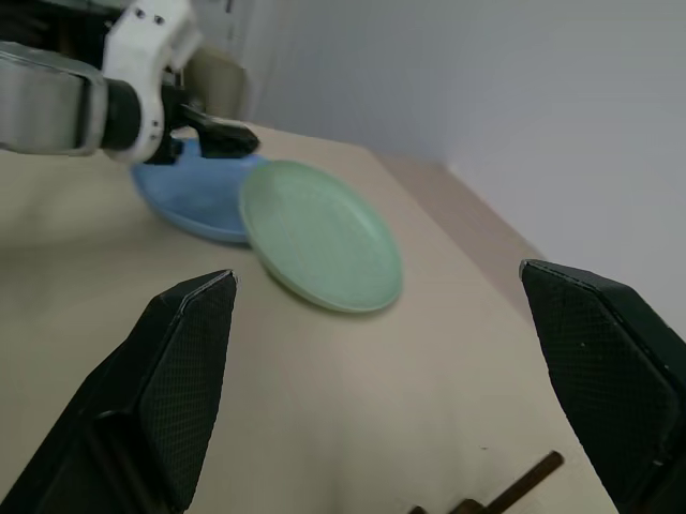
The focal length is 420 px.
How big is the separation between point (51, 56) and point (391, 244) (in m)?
0.37

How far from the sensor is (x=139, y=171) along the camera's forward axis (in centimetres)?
42.1

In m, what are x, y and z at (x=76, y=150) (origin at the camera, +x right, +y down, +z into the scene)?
(-0.157, -0.064, 0.252)

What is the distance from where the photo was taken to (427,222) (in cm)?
64.1

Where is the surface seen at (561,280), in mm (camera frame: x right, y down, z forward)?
(44, 5, 84)

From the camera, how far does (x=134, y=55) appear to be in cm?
27.5

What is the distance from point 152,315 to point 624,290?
8.2 centimetres

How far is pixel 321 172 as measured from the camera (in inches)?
19.97

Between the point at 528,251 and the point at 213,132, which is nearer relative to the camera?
the point at 213,132

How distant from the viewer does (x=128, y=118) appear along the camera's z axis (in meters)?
0.27

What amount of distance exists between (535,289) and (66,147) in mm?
262

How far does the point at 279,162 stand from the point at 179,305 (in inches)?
15.94

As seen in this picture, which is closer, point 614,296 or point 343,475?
point 614,296

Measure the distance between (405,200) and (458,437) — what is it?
1.408ft

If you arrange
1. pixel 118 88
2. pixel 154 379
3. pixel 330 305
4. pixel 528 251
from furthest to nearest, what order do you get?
pixel 528 251 → pixel 330 305 → pixel 118 88 → pixel 154 379

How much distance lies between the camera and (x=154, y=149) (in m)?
0.30

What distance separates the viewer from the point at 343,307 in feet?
1.27

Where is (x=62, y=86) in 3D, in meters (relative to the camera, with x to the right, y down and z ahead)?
(-0.150, -0.093, 0.229)

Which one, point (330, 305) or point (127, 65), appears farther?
point (330, 305)

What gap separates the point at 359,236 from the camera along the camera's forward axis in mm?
513

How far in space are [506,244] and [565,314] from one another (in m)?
0.65

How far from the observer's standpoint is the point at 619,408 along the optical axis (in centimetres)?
6.8

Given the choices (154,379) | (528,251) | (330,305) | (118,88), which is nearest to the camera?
(154,379)
